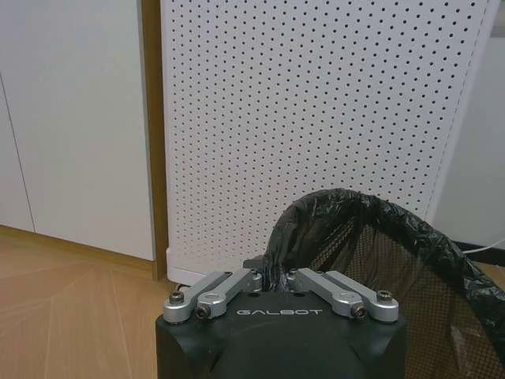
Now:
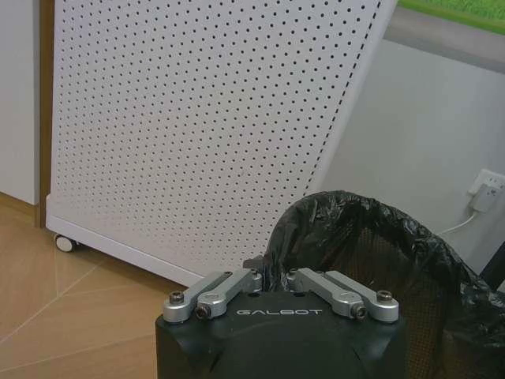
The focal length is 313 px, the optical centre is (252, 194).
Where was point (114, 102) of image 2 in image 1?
[225, 154]
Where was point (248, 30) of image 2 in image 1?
[350, 63]
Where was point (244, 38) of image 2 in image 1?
[348, 71]
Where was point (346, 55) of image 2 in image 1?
[457, 65]
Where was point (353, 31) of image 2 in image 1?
[460, 41]
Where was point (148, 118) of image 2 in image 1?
[260, 162]
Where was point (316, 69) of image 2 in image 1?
[424, 85]
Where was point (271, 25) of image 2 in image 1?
[373, 54]
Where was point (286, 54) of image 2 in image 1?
[391, 77]
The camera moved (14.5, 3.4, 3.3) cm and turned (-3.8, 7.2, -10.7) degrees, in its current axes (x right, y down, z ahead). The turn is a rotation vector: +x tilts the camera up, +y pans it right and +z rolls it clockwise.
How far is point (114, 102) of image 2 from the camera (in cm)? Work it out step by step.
In image 1: (225, 154)
Lens distortion: small
Without the rotation = (225, 154) rotated by (3.8, -7.2, 10.7) degrees = (195, 124)
Parallax in x = 195 - 114 = 81 px
Pixels from centre = 195 - 252 = -57 px
Depth = (focal length · move right - pixels from centre · move ahead) / parallax = (313 · 14.5 - (-57) · 3.3) / 81 = (4538.5 - (-188.1)) / 81 = 4726.6 / 81 = 58.4 cm
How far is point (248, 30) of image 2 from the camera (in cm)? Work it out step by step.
In image 1: (350, 63)
Lens distortion: small
Without the rotation = (350, 63) rotated by (3.8, -7.2, 10.7) degrees = (335, 60)
Parallax in x = 335 - 248 = 87 px
Pixels from centre = 335 - 252 = 83 px
Depth = (focal length · move right - pixels from centre · move ahead) / parallax = (313 · 14.5 - 83 · 3.3) / 87 = (4538.5 - 273.9) / 87 = 4264.6 / 87 = 49.0 cm
